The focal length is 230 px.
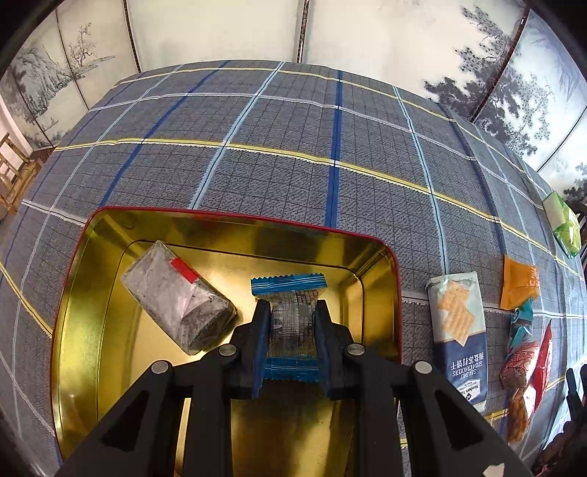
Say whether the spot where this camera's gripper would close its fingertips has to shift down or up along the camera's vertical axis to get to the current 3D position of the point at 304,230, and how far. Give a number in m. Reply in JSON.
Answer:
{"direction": "up", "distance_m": 0.043}

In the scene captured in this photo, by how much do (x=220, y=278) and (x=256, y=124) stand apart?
0.540 ft

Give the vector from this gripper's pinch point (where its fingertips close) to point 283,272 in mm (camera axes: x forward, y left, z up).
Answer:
(13, 6, 20)

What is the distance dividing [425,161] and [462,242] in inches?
4.10

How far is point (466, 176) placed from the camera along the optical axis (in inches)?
8.52

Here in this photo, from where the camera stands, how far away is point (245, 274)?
0.141 m

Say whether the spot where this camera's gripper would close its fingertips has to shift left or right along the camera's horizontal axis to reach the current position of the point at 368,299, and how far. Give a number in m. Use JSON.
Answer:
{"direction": "right", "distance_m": 0.047}

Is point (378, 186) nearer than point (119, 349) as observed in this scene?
No

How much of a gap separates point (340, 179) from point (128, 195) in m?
0.191

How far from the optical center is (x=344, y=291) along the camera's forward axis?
14.2 cm

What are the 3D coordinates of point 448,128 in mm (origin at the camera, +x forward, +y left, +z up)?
(269, -259, 202)

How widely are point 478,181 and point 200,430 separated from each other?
0.354 metres

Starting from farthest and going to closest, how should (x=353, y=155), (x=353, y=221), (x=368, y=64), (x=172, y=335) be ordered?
(x=368, y=64) > (x=353, y=155) > (x=353, y=221) > (x=172, y=335)

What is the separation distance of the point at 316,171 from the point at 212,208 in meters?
0.091

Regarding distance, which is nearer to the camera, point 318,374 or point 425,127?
point 318,374

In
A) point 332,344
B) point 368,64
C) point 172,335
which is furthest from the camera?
point 368,64

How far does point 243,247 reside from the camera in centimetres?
13.4

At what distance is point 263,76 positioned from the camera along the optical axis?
10.62 inches

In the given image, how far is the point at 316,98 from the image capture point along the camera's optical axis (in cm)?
24.5

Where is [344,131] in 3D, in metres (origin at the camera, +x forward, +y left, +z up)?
(0.216, -0.057, 0.127)

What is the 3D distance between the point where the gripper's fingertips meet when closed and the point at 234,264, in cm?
4.7

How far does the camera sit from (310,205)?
16.9cm

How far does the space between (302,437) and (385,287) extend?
0.340 ft

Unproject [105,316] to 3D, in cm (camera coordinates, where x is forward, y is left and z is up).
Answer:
(11.5, 13.4, -4.8)

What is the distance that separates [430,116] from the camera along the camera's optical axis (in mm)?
275

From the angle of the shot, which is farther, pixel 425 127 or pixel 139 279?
pixel 425 127

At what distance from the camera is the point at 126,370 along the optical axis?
10.5cm
